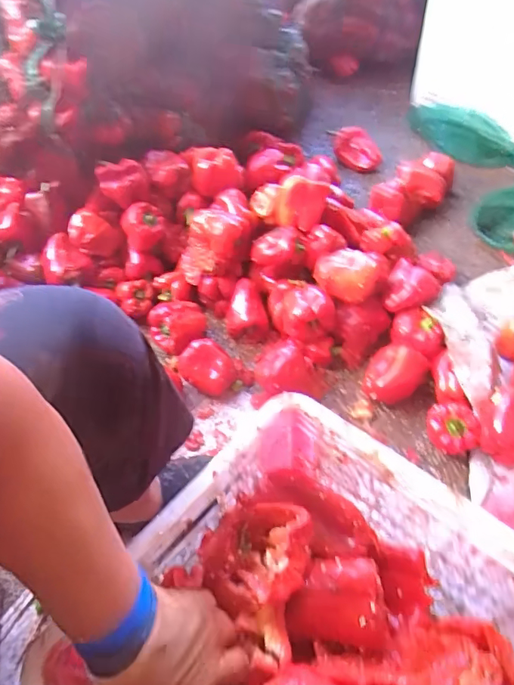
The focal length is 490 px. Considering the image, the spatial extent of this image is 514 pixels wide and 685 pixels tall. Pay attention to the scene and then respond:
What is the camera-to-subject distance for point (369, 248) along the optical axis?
928 mm

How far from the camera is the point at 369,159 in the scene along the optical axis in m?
1.253

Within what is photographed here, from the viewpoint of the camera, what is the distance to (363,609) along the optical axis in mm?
472

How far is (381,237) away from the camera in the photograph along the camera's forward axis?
0.924 meters

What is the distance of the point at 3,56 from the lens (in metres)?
0.814

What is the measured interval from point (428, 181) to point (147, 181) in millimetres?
645

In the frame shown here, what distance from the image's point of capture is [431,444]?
79.0cm

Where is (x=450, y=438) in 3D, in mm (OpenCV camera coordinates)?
(300, 148, 757)

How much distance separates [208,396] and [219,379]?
3.8cm

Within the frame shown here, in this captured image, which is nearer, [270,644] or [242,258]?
[270,644]

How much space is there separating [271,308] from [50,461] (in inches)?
26.81

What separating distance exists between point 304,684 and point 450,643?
178 millimetres

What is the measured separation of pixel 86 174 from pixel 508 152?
104.4 centimetres

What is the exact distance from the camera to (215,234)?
90.3cm

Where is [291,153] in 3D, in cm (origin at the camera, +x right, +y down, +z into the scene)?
(8.0, -43.7, 113.0)

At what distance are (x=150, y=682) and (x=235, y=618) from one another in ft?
0.341

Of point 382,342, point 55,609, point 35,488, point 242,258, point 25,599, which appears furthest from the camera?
point 242,258

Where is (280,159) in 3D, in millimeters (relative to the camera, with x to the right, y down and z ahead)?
(52, -397, 1062)

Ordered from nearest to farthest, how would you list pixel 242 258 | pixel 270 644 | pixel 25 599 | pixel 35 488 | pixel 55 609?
1. pixel 35 488
2. pixel 55 609
3. pixel 270 644
4. pixel 25 599
5. pixel 242 258

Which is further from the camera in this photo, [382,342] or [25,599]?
[382,342]

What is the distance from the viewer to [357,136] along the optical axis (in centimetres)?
126.8

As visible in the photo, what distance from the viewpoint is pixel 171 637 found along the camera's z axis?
403 millimetres

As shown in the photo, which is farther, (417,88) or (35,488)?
(417,88)
